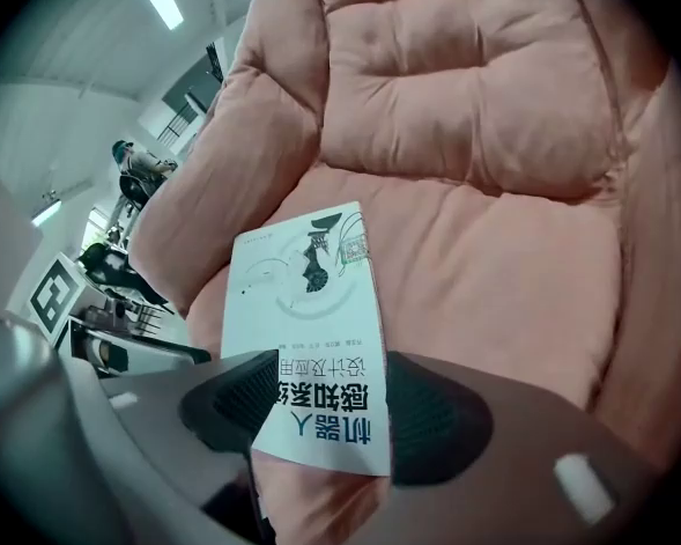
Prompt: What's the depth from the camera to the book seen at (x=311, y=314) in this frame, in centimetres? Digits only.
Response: 15.7

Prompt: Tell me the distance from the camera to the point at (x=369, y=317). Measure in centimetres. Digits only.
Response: 14.1

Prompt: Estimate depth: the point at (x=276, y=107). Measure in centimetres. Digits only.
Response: 19.1

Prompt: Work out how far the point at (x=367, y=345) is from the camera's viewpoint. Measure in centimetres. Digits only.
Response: 13.7

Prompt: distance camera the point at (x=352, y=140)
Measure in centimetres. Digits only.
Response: 20.0

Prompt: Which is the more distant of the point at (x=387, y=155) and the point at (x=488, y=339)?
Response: point at (x=387, y=155)

